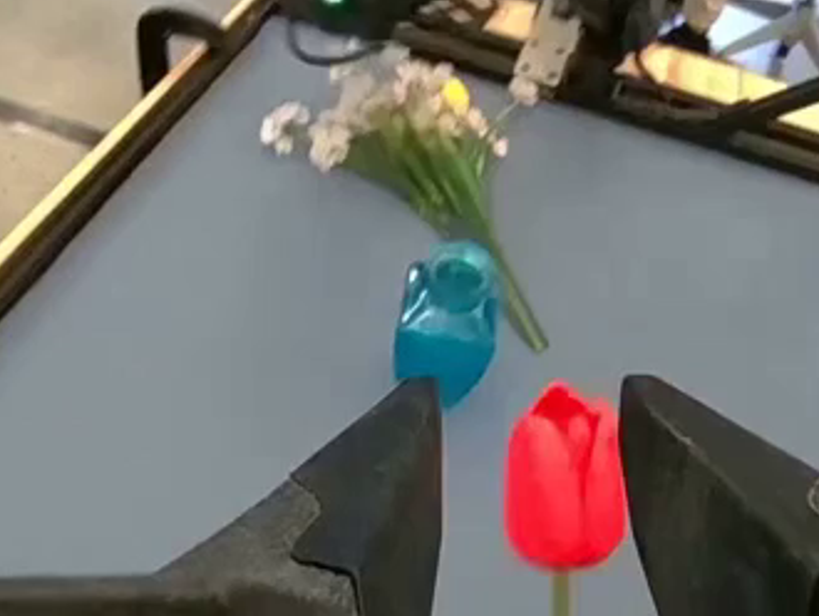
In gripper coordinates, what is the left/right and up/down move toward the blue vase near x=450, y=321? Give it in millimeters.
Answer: left by 16 mm, down by 155 mm
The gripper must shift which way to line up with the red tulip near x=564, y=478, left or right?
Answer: right
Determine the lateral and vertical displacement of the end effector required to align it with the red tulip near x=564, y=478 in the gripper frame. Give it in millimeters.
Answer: right by 16 mm, down by 61 mm
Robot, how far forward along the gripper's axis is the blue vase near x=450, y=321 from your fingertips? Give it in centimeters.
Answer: 39.3 cm
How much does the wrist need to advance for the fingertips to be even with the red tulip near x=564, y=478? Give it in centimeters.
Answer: 7.6 cm
